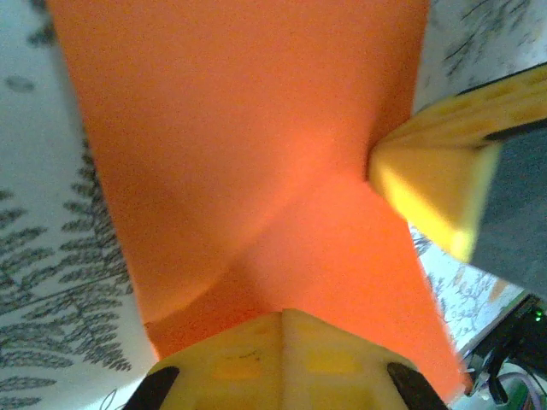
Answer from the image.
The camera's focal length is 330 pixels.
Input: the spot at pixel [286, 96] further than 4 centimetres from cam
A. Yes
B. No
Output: A.
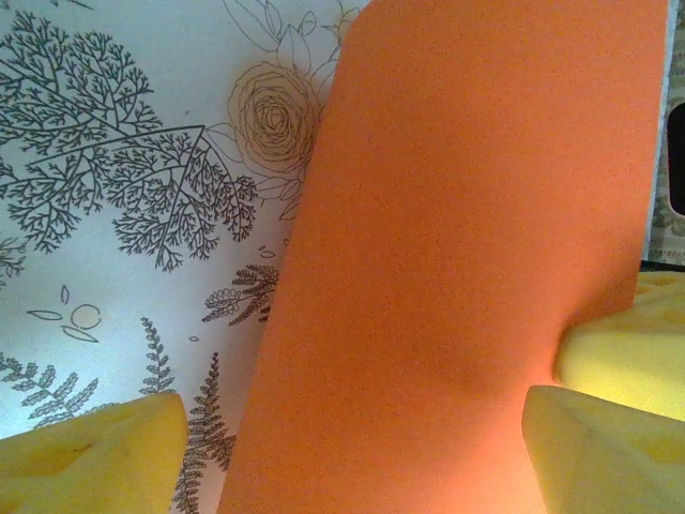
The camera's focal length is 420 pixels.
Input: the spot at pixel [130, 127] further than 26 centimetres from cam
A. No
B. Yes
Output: A.
